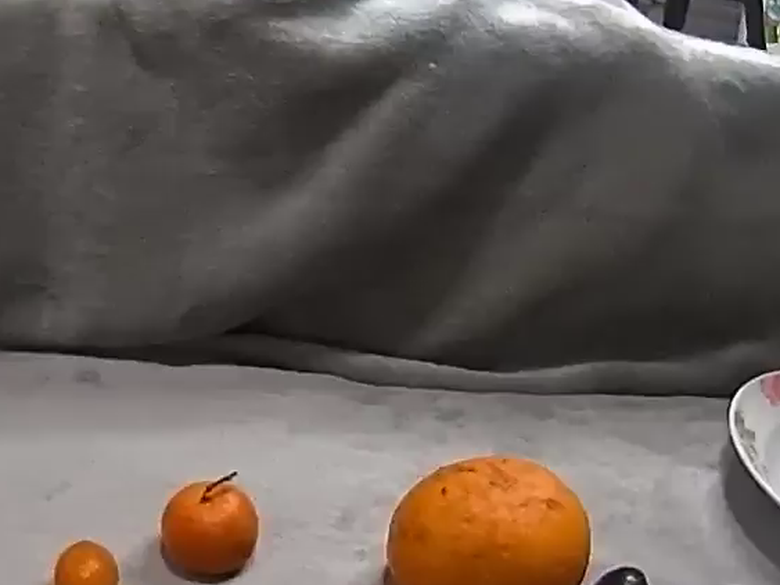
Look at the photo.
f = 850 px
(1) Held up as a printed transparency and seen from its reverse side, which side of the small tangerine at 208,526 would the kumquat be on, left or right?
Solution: right
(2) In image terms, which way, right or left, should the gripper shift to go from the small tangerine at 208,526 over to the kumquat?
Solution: left
